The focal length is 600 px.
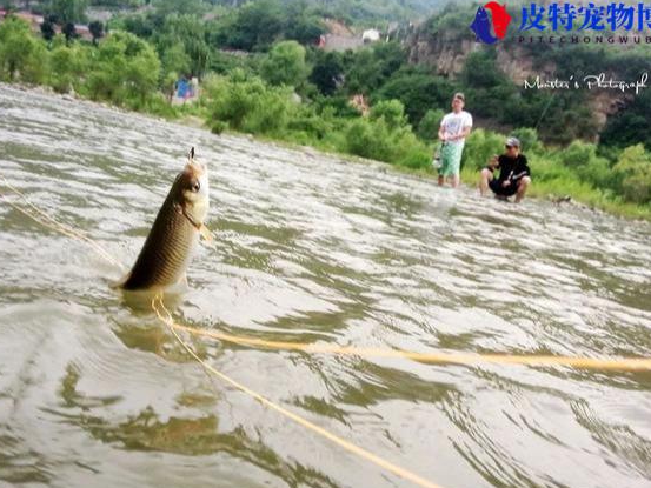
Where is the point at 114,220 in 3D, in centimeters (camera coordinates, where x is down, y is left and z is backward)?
(-18, 160, -457)

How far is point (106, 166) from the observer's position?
301 inches

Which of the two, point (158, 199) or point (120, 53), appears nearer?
point (158, 199)

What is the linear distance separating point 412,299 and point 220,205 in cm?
314

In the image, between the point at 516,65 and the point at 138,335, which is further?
the point at 516,65

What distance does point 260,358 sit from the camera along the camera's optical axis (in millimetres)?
2453

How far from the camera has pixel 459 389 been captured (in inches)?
97.3

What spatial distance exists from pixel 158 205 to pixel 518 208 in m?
8.12

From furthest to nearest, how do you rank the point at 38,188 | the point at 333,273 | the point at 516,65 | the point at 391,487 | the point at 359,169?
1. the point at 516,65
2. the point at 359,169
3. the point at 38,188
4. the point at 333,273
5. the point at 391,487

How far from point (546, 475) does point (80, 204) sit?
163 inches

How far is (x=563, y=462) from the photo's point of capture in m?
2.02

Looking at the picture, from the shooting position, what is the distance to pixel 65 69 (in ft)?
112

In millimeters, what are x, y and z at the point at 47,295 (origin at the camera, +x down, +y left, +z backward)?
(232, 1245, -2704)

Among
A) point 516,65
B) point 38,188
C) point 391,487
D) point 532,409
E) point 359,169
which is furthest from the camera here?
point 516,65

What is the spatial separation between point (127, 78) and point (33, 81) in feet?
20.6

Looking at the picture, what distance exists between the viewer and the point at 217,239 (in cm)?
464

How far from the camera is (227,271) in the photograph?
377cm

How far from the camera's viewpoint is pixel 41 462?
1.51m

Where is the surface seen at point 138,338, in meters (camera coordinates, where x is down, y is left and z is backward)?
(0.38, 0.76, -2.46)

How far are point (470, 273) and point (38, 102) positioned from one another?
19772 mm

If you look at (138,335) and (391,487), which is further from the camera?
(138,335)

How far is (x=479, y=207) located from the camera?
10.5 m

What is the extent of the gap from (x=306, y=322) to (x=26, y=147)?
245 inches
